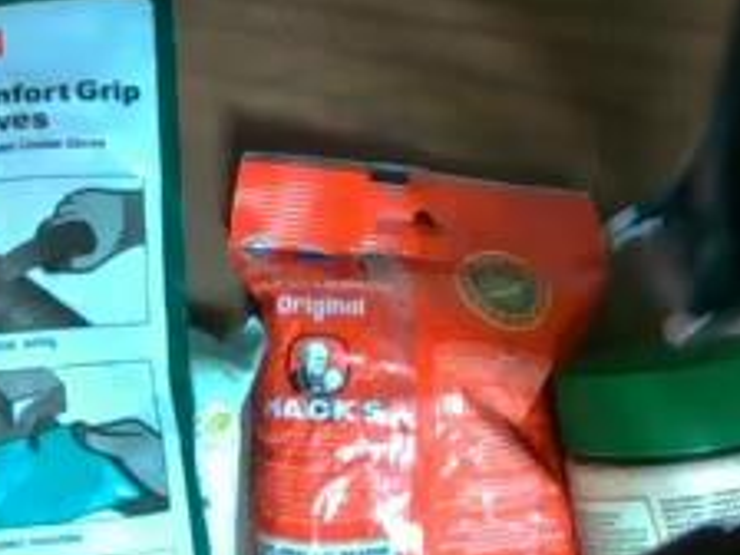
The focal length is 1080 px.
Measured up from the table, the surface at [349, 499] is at 3.2 cm.
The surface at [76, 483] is 4.3 cm above the table.
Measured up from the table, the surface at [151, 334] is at 4.2 cm.
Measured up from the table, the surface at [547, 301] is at 3.0 cm.
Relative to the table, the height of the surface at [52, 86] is 3.8 cm.
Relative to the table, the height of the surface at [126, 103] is 4.0 cm.
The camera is 31.7 cm above the table.
